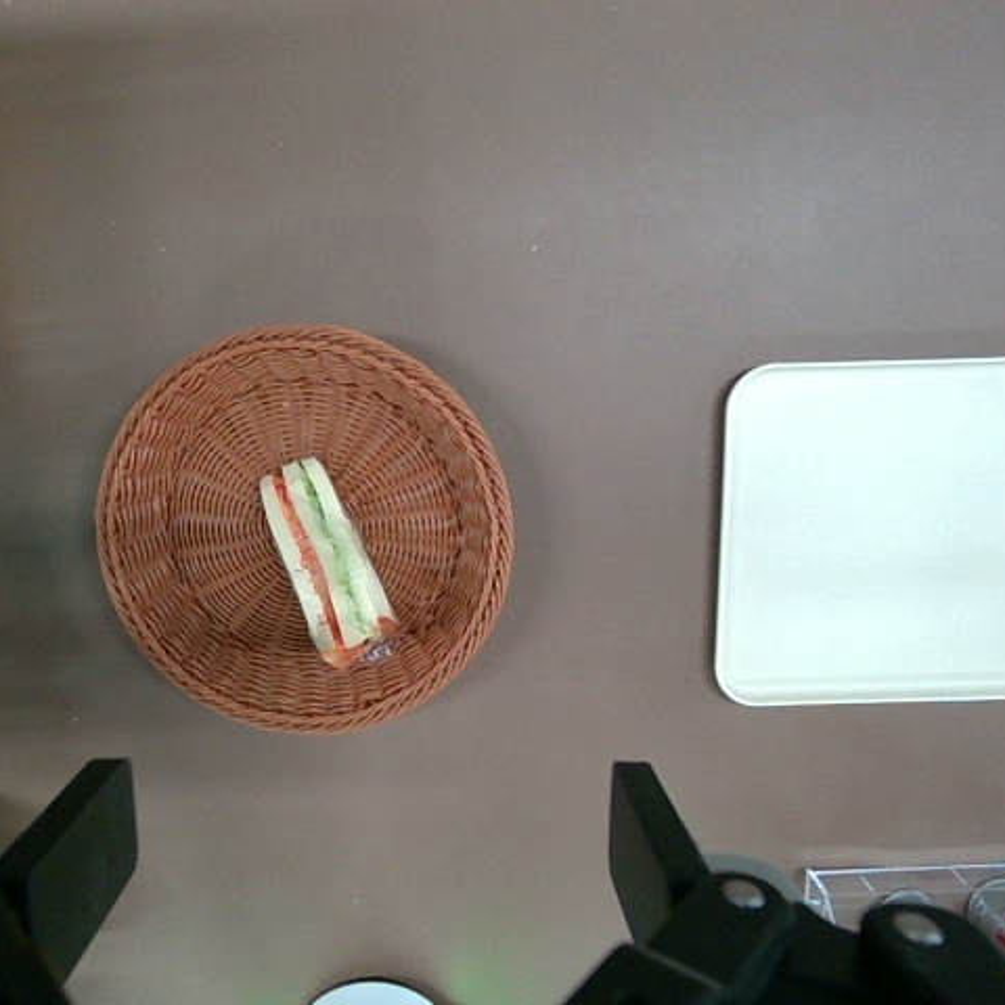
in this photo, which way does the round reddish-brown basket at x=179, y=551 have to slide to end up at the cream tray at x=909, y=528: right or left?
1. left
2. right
2.

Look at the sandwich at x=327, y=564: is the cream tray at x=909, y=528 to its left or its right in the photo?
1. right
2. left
1.

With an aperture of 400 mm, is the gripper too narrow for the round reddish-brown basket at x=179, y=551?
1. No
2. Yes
1.

